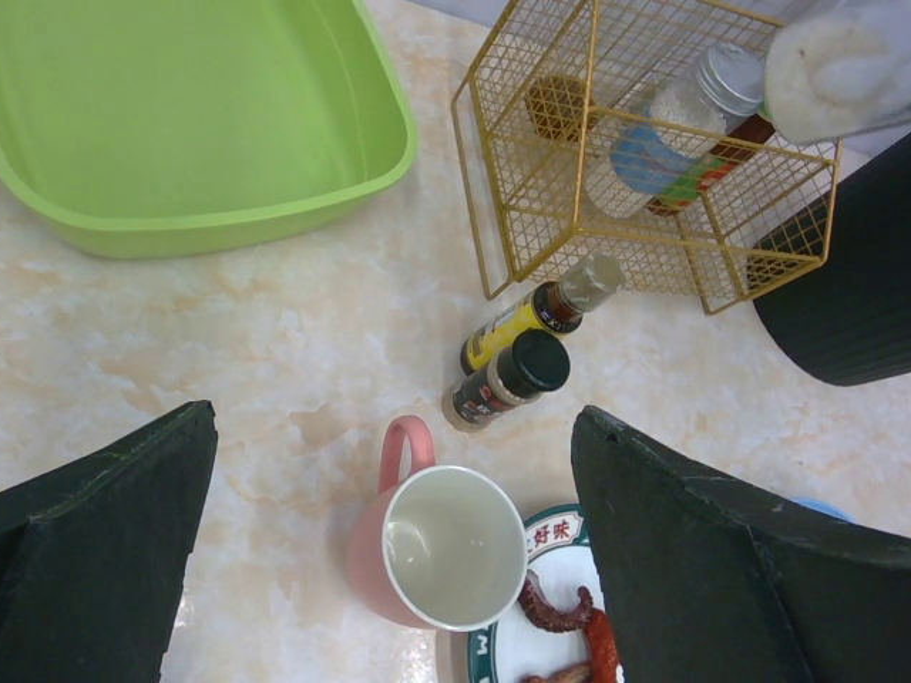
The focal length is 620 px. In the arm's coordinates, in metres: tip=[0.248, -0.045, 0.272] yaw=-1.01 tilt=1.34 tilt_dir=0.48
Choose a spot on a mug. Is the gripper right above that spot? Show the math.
Mug: at (437, 554)
Where the gripper would land: (239, 553)
Gap right in the picture ≈ 0.118 m
Gap up in the picture ≈ 0.002 m
Picture right, in the arm's axes = (cos(yaw), sin(yaw)) = (cos(-1.01), sin(-1.01)) = (0.532, -0.847)
Picture up, in the arm's axes = (-sin(yaw), cos(yaw)) = (0.847, 0.532)
Move = gap right · picture right + gap up · picture up = 0.118 · (0.532, -0.847) + 0.002 · (0.847, 0.532) = (0.064, -0.099) m
Goal = tip + move = (0.248, -0.045) + (0.064, -0.099) = (0.312, -0.144) m
Length of the move = √(0.064² + (-0.099)²) = 0.118 m
Lined up (within 0.02 m)? 0.118 ≥ 0.02, so no
